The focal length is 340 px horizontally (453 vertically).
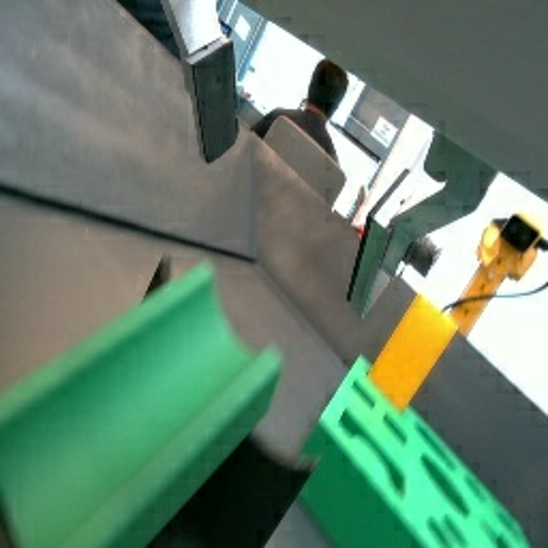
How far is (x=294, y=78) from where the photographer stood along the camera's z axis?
3718 mm

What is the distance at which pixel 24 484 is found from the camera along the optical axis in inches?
4.67

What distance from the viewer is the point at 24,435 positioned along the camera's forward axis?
0.12 m

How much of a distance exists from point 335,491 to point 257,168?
1.739 feet

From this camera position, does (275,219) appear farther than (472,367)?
Yes

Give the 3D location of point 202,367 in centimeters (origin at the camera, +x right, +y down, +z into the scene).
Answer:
(-3.1, 3.3, 15.7)

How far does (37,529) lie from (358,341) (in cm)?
50.8

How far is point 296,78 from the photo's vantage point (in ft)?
12.16

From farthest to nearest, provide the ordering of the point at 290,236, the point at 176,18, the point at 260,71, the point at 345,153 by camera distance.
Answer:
the point at 260,71 → the point at 345,153 → the point at 290,236 → the point at 176,18

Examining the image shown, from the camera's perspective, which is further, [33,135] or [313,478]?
[33,135]

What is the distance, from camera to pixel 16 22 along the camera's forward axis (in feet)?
0.97

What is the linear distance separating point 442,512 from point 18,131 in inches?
16.95

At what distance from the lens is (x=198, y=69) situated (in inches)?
5.45

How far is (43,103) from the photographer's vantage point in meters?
0.31

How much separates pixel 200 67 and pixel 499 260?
0.59 meters

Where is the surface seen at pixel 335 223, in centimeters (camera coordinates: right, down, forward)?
(12.4, -7.0, 61.7)

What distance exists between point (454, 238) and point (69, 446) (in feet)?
8.79

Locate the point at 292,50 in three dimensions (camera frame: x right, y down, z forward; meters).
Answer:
(0.277, -1.905, 3.769)

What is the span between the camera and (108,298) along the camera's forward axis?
27.3cm

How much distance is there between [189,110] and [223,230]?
0.489 feet

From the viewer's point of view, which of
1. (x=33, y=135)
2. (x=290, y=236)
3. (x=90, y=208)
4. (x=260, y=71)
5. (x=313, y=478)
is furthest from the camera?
(x=260, y=71)

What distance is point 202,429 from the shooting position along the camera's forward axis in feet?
0.41

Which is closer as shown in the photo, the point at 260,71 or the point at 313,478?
the point at 313,478
